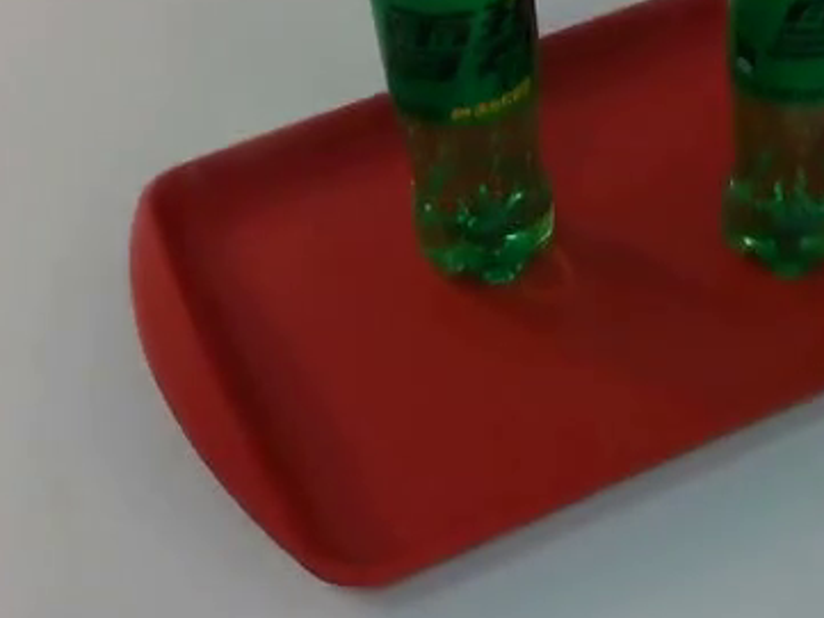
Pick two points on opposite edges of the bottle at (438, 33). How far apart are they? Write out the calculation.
Physical size ≈ 5.7 cm
Endpoints: (379, 38), (534, 25)
Apparent size = √((534 - 379)² + (38 - 25)²) = 156 px
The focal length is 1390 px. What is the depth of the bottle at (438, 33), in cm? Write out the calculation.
Depth = focal length · physical size / apparent size = 1390 · 5.7 / 156 = 50.8 cm
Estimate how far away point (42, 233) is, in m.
0.650
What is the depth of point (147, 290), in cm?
58.5
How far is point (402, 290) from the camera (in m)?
0.606
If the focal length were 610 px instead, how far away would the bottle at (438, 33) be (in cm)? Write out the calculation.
Depth = focal length · physical size / apparent size = 610 · 5.7 / 156 = 22.3 cm
